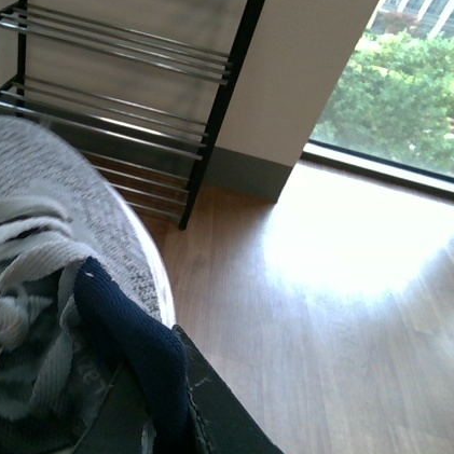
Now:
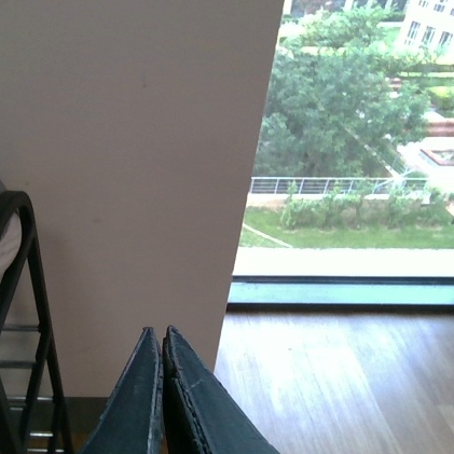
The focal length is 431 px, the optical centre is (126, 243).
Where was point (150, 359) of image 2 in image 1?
on the gripper
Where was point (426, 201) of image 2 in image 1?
out of view
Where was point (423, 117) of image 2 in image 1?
out of view
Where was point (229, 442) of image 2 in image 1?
on the gripper
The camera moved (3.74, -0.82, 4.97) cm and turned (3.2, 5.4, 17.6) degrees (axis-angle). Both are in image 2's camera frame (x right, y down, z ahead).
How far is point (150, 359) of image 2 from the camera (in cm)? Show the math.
Same point in image 1: it moves with the camera, so can't triangulate
Depth: about 8.4 cm
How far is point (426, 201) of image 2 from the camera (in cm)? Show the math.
Same point in image 1: out of view, so can't triangulate
Depth: about 99.7 cm
